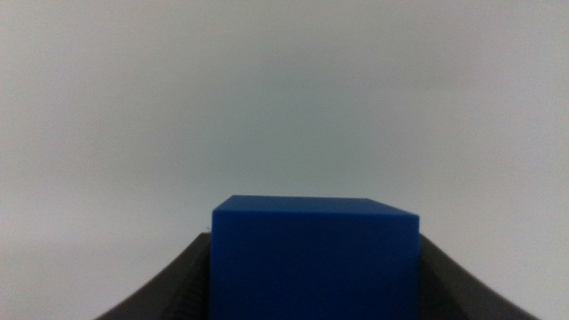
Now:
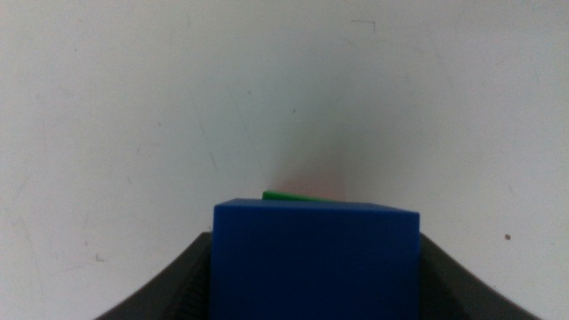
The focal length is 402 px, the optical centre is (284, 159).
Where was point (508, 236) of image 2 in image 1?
out of view
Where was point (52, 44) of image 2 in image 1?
out of view
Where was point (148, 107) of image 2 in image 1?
out of view
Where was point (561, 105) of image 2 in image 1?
hidden
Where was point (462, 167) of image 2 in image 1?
out of view
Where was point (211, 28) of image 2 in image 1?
out of view
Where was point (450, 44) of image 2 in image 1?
[147, 207]
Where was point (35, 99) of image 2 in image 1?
out of view
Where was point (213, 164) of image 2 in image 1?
out of view
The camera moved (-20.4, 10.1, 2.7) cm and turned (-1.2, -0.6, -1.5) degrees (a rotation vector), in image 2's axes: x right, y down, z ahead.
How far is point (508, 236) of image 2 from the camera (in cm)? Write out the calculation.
Match in image 1: out of view, so can't triangulate
Depth ~ 25.7 cm
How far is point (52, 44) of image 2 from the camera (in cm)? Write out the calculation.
Match in image 1: out of view, so can't triangulate
Depth ~ 25.0 cm
